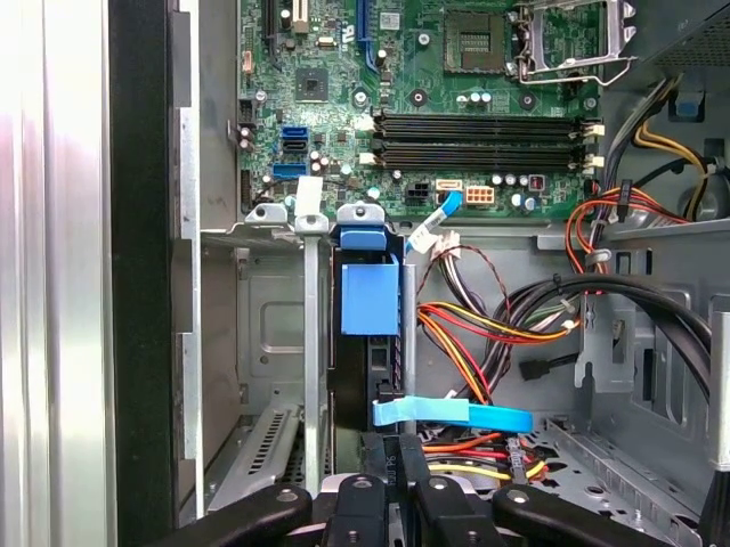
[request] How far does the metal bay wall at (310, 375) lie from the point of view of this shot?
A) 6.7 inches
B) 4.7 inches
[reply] A)
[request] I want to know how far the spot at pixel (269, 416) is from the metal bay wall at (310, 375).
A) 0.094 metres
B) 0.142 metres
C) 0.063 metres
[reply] B)
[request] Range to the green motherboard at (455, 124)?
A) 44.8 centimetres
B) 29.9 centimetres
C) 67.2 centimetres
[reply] B)
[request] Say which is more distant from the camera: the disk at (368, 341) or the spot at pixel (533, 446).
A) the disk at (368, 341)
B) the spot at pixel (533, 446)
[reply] B)
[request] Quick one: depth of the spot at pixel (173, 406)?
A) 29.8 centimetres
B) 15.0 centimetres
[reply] B)
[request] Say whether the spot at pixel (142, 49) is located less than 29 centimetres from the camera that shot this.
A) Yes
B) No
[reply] A)
